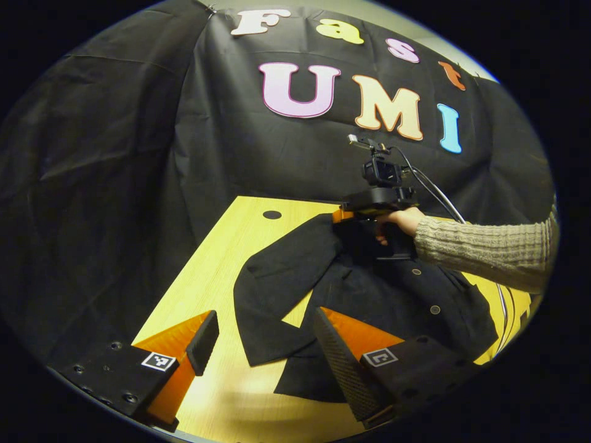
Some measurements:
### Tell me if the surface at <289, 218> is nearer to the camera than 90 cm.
Yes.

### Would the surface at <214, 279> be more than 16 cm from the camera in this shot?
Yes.

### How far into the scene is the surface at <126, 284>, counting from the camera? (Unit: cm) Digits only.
36.6

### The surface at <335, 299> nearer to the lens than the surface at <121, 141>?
Yes.

